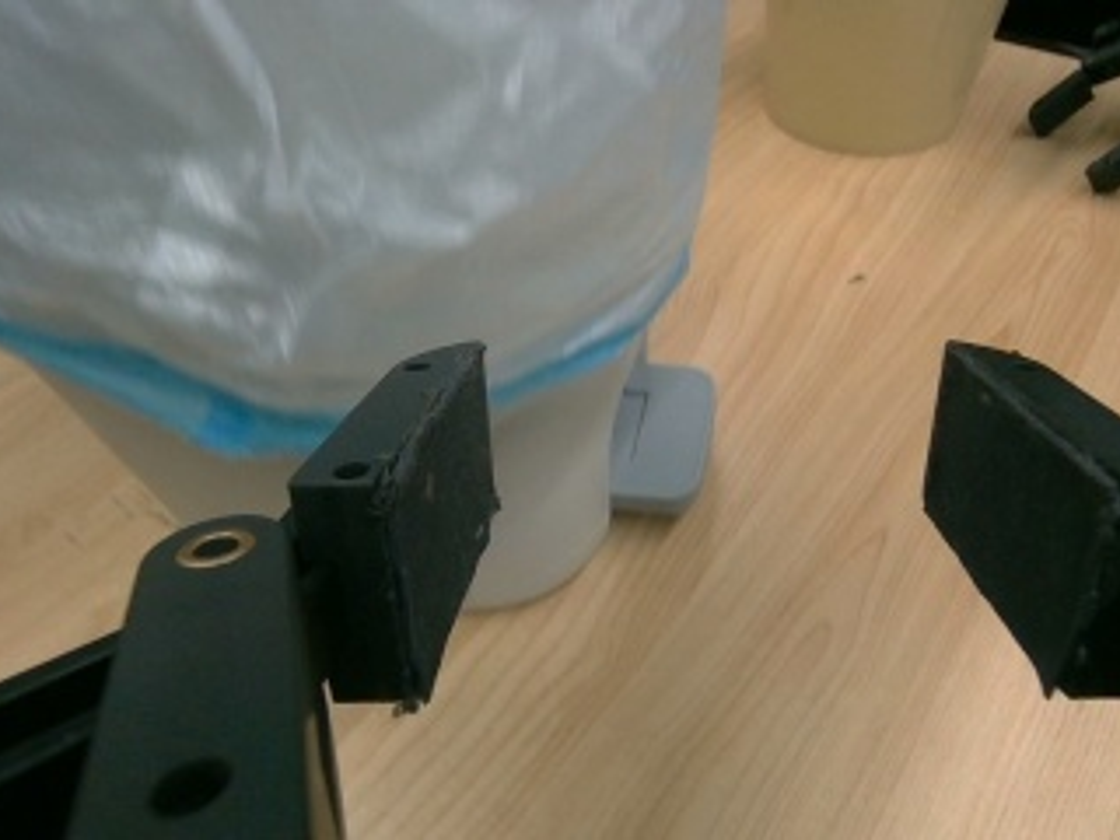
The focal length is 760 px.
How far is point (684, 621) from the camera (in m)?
0.280
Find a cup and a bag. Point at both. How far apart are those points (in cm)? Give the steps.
Cup: pixel (869, 61), depth ≈ 44.4 cm
Bag: pixel (260, 194), depth ≈ 11.9 cm
Offset in the image plane ≈ 25.5 cm
Depth offset = 44.4 - 11.9 = 32.5 cm
Total distance = √(offset in the image plane² + depth offset²) = √(25.5² + 32.5²) = 41.3 cm
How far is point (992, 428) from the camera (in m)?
0.093
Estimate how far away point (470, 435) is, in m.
0.102
